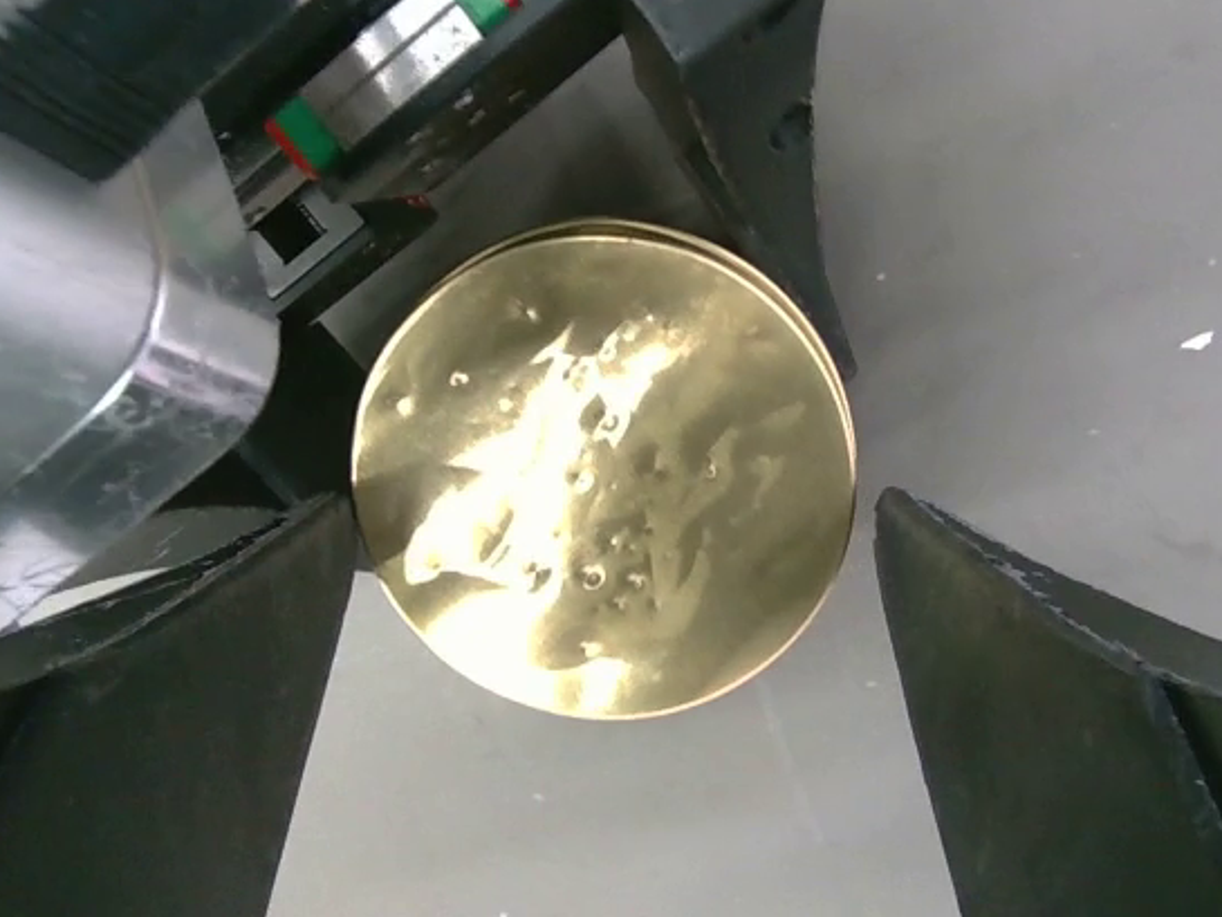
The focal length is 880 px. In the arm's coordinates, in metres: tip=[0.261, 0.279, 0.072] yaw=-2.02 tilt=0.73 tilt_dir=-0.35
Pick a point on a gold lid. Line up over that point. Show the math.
Gold lid: at (602, 478)
Spot straight below the gripper: (612, 509)
Gap right in the image ≈ -0.001 m
Gap up in the image ≈ 0.007 m
Image right, in the arm's axes = (cos(yaw), sin(yaw)) = (cos(-2.02), sin(-2.02)) = (-0.434, -0.901)
Image up, in the arm's axes = (-sin(yaw), cos(yaw)) = (0.901, -0.434)
Move = gap right × image right + gap up × image up = -0.001 × (-0.434, -0.901) + 0.007 × (0.901, -0.434) = (0.007, -0.002) m
New position = tip + move = (0.261, 0.279) + (0.007, -0.002) = (0.268, 0.277) m
Distance to move = √(0.007² + (-0.002)²) = 0.007 m
Lined up already (within 0.02 m)? 0.007 < 0.02, so yes
